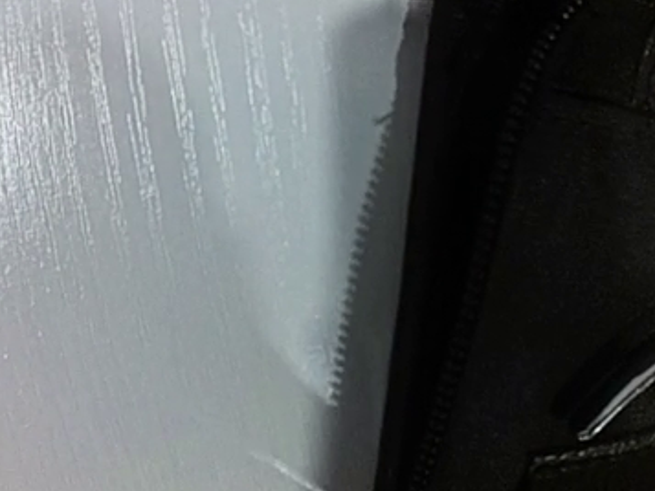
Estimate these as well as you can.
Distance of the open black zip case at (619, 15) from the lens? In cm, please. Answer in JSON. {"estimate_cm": 8.1}
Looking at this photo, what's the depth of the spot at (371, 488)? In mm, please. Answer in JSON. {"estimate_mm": 91}
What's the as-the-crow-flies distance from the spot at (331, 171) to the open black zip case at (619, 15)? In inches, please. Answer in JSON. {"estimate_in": 1.9}
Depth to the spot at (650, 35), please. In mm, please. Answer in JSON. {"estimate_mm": 82}
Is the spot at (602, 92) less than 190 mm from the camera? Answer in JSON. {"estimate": true}
